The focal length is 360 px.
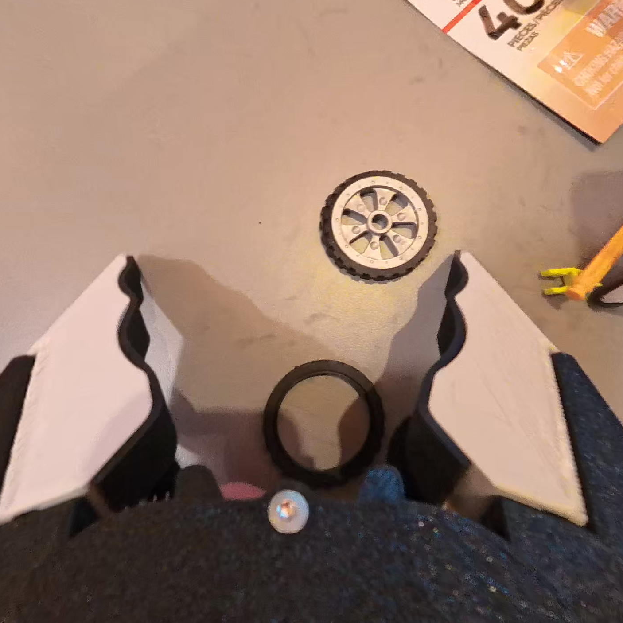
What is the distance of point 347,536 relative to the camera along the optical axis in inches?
2.03

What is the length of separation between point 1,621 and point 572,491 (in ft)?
0.265

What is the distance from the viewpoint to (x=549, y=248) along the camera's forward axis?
0.148 m

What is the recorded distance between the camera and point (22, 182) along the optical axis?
0.480ft

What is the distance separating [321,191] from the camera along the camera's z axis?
0.149 metres

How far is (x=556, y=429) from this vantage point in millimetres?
71

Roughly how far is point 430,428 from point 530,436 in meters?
0.018

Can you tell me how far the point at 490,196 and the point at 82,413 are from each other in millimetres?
160

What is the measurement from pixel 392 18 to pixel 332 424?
182 mm

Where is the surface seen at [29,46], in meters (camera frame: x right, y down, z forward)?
(-0.133, -0.125, 0.152)

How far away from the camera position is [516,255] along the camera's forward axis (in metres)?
0.148

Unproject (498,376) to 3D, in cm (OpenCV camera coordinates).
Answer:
(4.0, 1.3, 8.0)

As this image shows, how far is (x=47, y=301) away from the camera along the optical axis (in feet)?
0.465

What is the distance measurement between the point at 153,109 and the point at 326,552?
175mm

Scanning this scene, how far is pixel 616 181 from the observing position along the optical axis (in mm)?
151

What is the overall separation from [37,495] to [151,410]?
0.020 meters

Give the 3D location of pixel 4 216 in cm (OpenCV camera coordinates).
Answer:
(-13.2, -4.1, 14.4)

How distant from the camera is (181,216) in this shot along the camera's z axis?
147 mm
